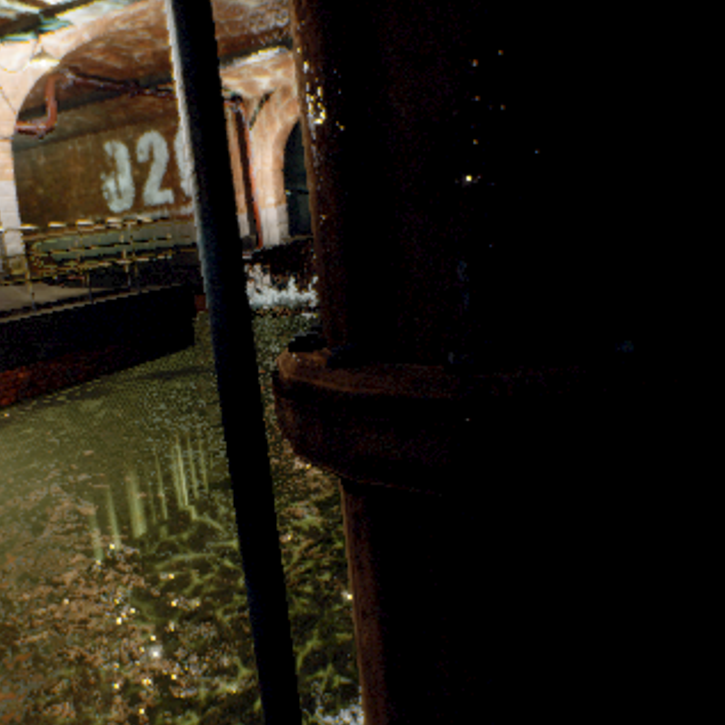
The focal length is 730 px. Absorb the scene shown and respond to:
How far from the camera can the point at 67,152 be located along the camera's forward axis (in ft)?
76.3

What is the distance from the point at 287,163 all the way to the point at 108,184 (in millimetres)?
5793

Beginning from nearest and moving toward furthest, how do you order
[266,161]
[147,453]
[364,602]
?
1. [364,602]
2. [147,453]
3. [266,161]

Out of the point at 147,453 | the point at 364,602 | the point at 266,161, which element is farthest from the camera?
the point at 266,161

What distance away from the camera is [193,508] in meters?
13.9

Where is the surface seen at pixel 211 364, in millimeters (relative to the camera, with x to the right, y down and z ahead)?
(-4286, 84, 20140)

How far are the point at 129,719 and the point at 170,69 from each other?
12855 mm

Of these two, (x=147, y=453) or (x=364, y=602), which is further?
(x=147, y=453)

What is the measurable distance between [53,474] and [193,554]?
3.21m

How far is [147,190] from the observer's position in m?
22.4

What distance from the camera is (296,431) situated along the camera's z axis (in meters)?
1.66

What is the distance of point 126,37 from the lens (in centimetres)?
1388

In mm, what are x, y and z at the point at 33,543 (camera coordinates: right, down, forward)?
(-4999, 2747, 10418)

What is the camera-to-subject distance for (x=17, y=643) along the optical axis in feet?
32.0

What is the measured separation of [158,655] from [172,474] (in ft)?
13.2

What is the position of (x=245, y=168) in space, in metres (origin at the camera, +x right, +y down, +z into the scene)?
(-3.43, -5.55, 20.97)

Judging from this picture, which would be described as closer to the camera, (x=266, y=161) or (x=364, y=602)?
(x=364, y=602)

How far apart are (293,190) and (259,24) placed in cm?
939

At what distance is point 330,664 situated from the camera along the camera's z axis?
34.1 feet

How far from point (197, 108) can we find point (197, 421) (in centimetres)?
1336

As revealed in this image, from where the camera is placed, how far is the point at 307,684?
10.00m

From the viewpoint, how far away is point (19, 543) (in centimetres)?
1018
